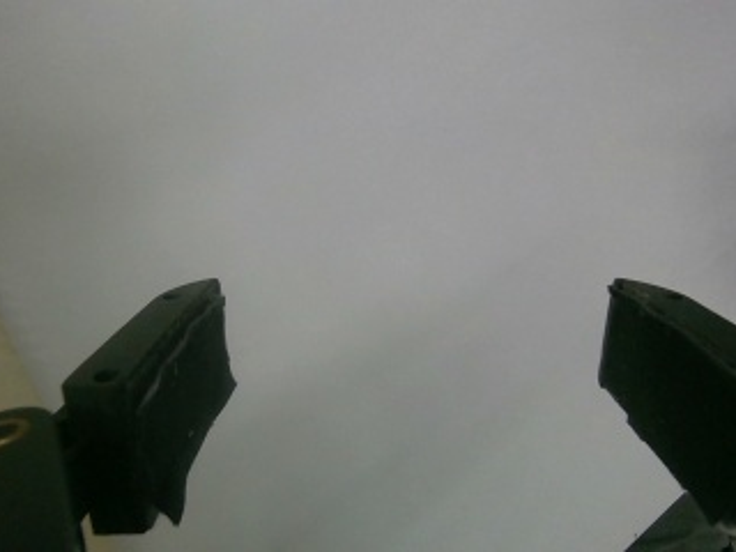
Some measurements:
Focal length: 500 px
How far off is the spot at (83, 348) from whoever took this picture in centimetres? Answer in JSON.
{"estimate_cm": 23.9}
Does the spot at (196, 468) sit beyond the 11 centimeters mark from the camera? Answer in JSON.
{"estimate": true}
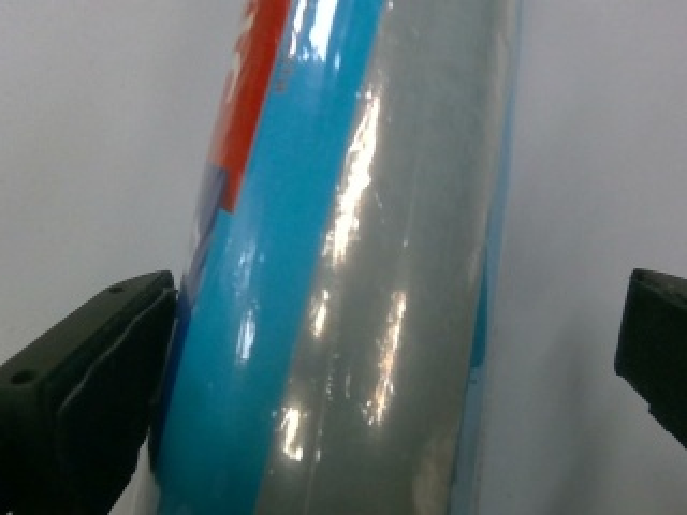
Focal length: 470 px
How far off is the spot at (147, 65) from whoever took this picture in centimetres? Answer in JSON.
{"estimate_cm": 13.5}
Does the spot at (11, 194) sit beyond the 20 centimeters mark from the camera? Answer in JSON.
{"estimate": false}
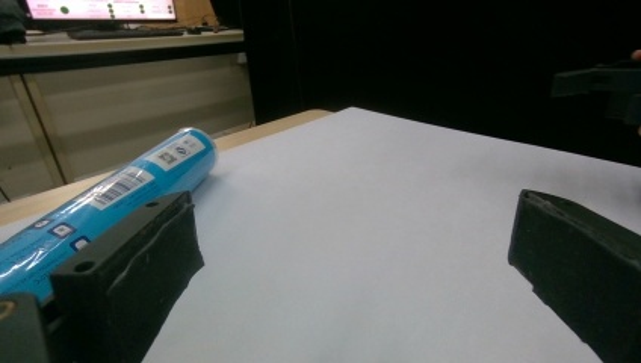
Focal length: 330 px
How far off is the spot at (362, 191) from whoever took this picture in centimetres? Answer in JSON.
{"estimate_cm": 37.7}
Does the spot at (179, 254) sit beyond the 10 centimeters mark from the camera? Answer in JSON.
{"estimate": false}
